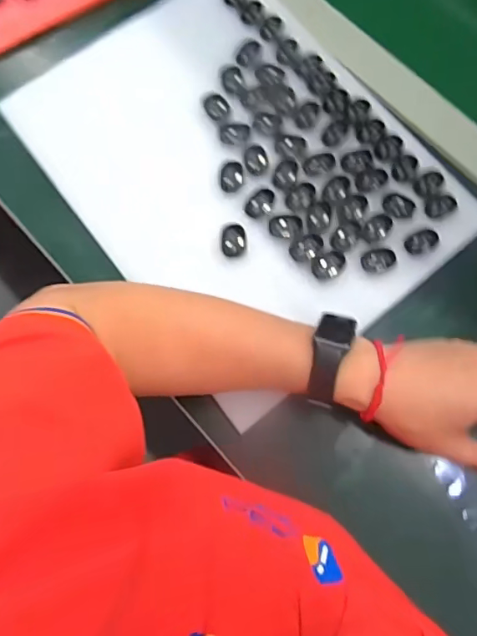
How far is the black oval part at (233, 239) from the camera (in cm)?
40.2
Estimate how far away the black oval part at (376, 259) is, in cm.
39.7
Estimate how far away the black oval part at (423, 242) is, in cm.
40.1
